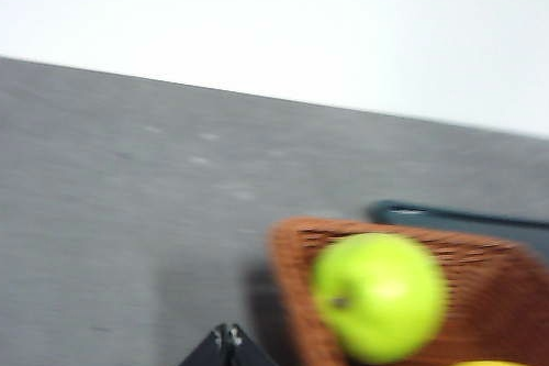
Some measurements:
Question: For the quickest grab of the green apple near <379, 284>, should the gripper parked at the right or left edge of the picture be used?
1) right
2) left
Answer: 1

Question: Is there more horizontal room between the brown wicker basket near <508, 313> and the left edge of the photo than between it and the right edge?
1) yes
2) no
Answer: 1

